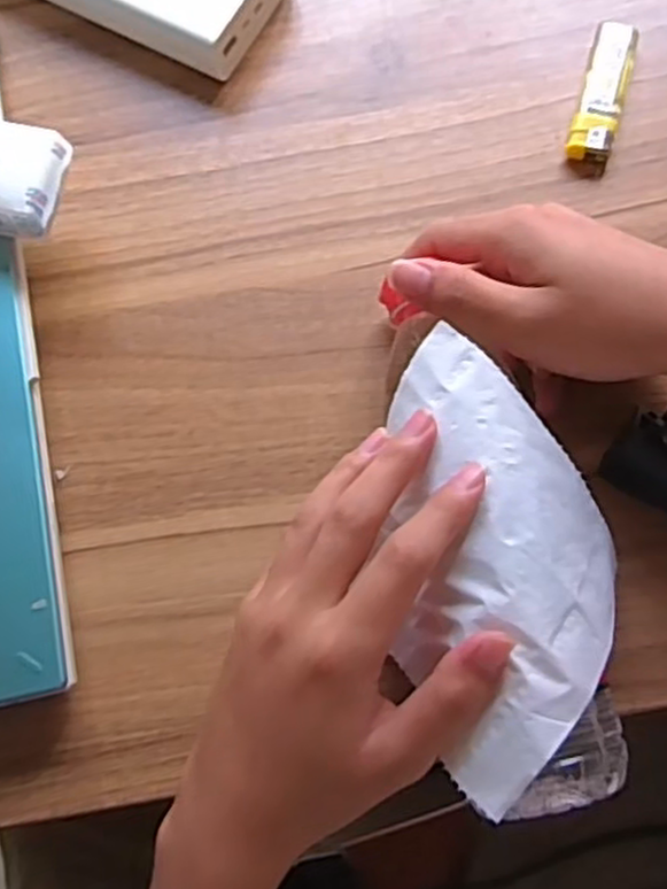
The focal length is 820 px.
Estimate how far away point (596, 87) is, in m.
0.41
